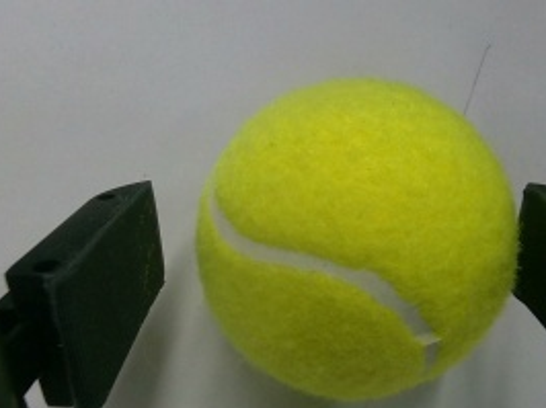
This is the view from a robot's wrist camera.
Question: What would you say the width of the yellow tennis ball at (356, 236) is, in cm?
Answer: Looks like 5.6cm.

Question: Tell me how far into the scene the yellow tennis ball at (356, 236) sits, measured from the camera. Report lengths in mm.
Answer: I'd estimate 67mm.

